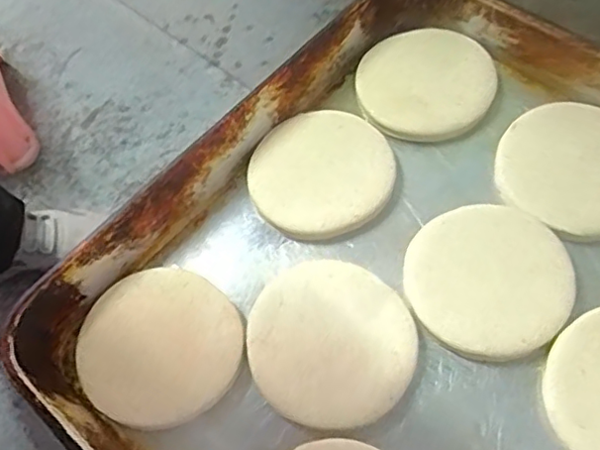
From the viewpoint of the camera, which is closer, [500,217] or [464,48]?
[500,217]

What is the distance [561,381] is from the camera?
1.121 ft

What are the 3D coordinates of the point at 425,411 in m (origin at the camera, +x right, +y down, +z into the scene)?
(0.072, 0.107, 0.350)

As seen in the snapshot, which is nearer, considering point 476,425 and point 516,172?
point 476,425

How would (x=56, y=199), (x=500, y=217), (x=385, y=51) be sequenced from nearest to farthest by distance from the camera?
1. (x=500, y=217)
2. (x=385, y=51)
3. (x=56, y=199)

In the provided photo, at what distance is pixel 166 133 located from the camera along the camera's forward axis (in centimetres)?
110.9

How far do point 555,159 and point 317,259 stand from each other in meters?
0.18

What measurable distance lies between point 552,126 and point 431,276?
6.08 inches

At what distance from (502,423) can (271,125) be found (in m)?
0.25

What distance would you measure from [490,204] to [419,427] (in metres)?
0.15

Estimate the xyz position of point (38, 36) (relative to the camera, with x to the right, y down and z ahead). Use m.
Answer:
(-0.567, -0.408, 1.318)

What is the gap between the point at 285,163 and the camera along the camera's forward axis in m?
0.43

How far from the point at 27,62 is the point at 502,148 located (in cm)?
111.1

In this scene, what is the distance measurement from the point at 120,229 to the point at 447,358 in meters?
0.22

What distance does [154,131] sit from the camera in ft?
3.68

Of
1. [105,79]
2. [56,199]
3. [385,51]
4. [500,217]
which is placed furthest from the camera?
[105,79]

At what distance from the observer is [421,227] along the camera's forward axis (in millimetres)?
407

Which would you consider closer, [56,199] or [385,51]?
[385,51]

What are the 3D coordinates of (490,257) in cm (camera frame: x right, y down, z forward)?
(12.0, 2.0, 38.4)

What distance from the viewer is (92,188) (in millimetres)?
1056

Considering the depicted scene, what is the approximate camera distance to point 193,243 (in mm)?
420

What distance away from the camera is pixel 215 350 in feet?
1.20

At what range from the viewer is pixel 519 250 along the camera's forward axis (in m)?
0.39
